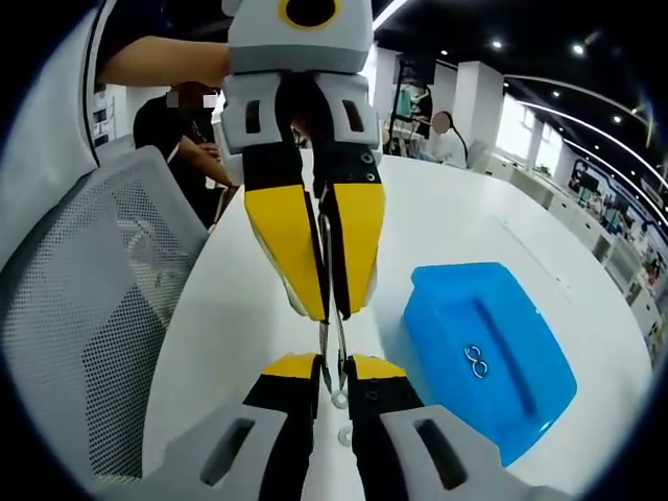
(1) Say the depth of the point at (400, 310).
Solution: The point at (400, 310) sits about 20.4 cm away.
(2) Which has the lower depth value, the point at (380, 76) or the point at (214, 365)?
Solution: The point at (214, 365) is nearer the lens.
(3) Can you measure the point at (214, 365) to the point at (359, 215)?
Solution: ~15.9 cm
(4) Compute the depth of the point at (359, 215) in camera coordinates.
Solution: 7.8 cm or so.
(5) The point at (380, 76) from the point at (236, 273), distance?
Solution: ~449.8 cm
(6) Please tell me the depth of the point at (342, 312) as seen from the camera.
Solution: Its depth is about 7.7 cm.
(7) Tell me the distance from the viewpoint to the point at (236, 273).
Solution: It's about 22.4 cm away.
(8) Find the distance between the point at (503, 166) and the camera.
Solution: Approximately 225.8 cm.
